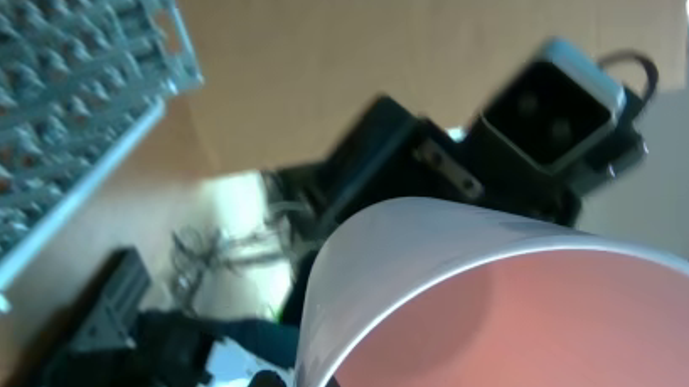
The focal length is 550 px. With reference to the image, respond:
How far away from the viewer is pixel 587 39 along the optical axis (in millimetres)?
863

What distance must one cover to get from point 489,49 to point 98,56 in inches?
22.46

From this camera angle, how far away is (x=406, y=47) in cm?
87.7

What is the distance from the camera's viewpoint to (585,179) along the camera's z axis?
0.861 ft

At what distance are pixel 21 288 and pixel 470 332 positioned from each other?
1.597 feet

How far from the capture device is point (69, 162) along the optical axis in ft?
1.77

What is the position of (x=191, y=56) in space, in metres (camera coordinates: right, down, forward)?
(-0.213, -0.189, 0.741)

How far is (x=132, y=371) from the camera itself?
453 millimetres

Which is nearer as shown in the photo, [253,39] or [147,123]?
[147,123]

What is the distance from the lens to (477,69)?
2.904ft

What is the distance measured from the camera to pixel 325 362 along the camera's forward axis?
0.253 ft

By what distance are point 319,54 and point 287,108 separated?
0.11 metres

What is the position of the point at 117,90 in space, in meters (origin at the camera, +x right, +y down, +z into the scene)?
(-0.282, -0.129, 0.654)

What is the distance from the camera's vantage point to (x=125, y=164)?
70.7 cm

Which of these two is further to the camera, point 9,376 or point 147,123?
point 147,123

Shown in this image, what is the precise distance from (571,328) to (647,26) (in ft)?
2.84

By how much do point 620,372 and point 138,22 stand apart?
72.9 centimetres

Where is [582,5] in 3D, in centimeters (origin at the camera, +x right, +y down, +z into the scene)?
(34.2, -27.3, 83.8)

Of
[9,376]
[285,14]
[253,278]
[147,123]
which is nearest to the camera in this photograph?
[9,376]

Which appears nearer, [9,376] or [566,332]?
[566,332]

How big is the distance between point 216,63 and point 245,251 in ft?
7.99

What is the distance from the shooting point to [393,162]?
278 millimetres

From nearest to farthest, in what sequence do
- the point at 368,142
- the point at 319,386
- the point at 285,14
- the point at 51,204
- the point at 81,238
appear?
the point at 319,386
the point at 368,142
the point at 51,204
the point at 81,238
the point at 285,14
